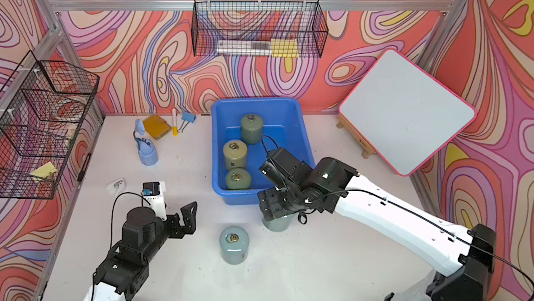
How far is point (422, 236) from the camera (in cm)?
44.1
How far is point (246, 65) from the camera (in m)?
1.109
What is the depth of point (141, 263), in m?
0.614
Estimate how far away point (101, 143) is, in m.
1.185
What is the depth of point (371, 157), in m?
1.082
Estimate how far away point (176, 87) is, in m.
1.166
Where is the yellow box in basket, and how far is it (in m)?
(280, 47), 0.836 m
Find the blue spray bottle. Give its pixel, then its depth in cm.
(146, 152), 102.3 cm
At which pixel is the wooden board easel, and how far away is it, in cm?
(366, 148), 106.7 cm
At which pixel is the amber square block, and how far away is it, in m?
(157, 127), 1.168 m
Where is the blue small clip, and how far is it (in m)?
(187, 117), 1.218 m
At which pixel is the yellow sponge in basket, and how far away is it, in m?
(47, 168), 0.727 m
